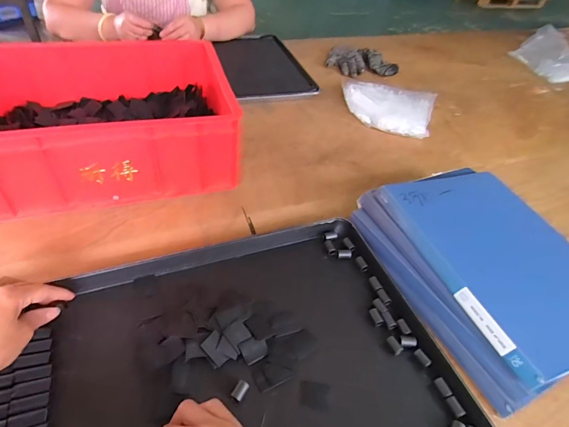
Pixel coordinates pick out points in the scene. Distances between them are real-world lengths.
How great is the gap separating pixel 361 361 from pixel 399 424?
0.248 ft

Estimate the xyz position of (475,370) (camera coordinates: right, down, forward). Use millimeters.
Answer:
(225, 185, 423)

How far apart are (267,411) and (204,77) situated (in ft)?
2.04

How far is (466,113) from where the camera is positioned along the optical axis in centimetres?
90.2

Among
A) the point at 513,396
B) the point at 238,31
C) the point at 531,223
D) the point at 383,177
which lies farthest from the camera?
the point at 238,31

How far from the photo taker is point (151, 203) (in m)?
0.58

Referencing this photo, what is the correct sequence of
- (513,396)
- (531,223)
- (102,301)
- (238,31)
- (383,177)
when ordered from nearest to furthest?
(513,396), (102,301), (531,223), (383,177), (238,31)

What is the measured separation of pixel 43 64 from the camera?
2.056ft

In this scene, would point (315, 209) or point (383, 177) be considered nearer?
point (315, 209)

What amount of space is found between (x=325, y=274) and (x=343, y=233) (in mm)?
74

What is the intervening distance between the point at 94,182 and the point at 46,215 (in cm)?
8.9

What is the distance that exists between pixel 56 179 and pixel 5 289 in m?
0.20

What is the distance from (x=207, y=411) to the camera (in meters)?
0.33

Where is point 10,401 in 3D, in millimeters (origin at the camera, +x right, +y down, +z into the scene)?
(-269, 185, 346)

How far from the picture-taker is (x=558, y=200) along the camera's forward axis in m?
0.67

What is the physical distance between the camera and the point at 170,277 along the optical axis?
490 mm

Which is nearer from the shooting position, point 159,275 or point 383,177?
point 159,275

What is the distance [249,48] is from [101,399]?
3.133 feet

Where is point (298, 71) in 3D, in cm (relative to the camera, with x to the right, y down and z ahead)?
(3.7, -37.9, 94.7)

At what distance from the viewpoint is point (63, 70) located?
2.117 ft

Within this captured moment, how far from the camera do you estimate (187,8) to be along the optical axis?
3.379 feet

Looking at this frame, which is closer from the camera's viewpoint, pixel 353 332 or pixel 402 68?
pixel 353 332

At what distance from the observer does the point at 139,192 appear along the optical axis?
0.56 metres
